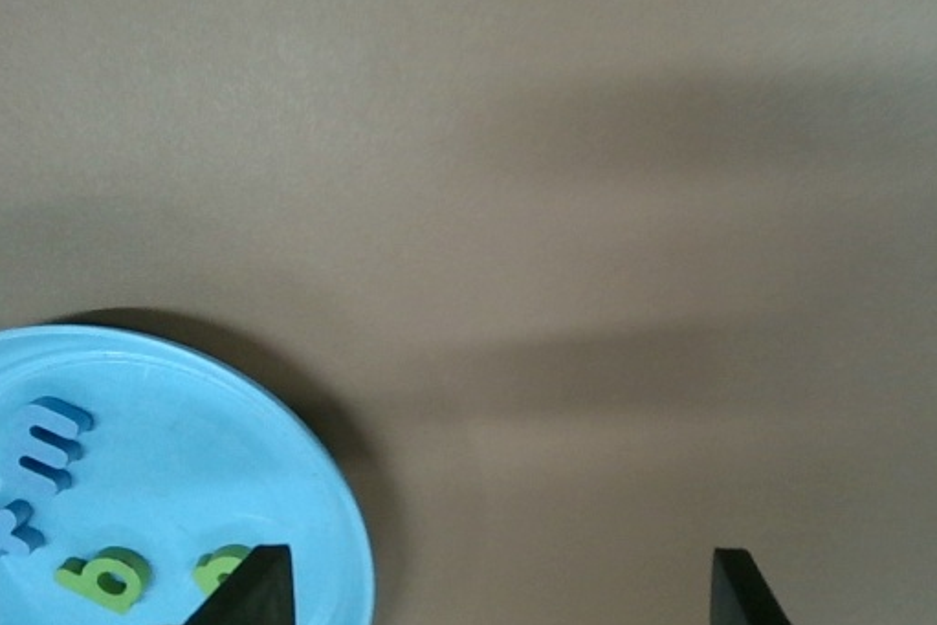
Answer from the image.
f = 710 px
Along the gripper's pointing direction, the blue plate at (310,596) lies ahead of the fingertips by 12.8 centimeters.
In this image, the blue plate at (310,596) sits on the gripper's left.
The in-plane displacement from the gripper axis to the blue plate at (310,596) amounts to 8.9 centimeters to the left and 6.6 centimeters down.
